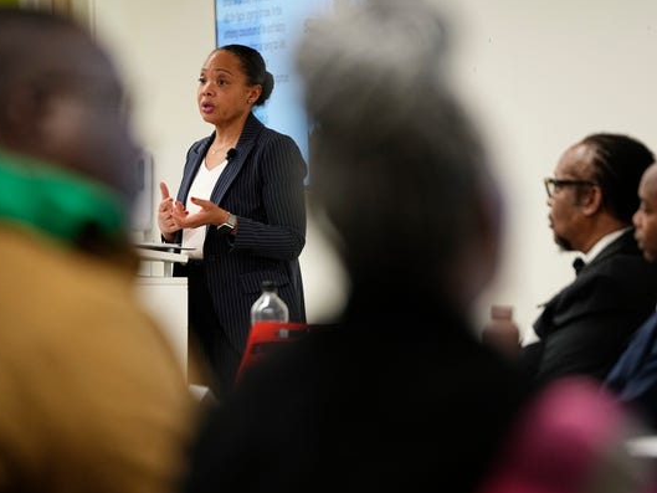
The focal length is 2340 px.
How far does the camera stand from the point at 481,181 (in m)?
1.67

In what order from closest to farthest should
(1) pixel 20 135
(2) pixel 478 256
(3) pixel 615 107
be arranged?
(2) pixel 478 256, (1) pixel 20 135, (3) pixel 615 107

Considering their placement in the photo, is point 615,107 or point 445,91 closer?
point 445,91

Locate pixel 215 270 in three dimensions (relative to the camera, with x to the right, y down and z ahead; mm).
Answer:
(-360, 75, 7449)

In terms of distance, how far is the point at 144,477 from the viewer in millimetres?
1817

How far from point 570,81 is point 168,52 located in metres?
3.81

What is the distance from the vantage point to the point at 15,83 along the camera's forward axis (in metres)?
2.12

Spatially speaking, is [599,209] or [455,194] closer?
[455,194]

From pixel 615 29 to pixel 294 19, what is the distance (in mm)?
7463

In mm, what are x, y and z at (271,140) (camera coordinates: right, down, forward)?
(-187, -346, 7674)

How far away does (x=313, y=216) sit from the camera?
1767mm

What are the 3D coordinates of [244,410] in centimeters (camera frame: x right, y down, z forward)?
(-6, 12, 164)

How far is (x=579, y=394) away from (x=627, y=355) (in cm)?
342

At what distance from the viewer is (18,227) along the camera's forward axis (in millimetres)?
1996

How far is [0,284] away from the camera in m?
1.87

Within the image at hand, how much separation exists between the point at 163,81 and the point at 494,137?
37.7 ft

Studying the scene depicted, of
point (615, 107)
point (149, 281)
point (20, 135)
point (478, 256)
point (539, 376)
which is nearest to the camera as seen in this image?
point (478, 256)

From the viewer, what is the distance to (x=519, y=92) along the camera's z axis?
33.3 feet

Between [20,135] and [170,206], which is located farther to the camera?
[170,206]

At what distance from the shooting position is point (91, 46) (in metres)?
2.20

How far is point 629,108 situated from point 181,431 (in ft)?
25.5

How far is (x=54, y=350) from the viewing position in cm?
180

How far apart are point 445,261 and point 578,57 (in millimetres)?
8241
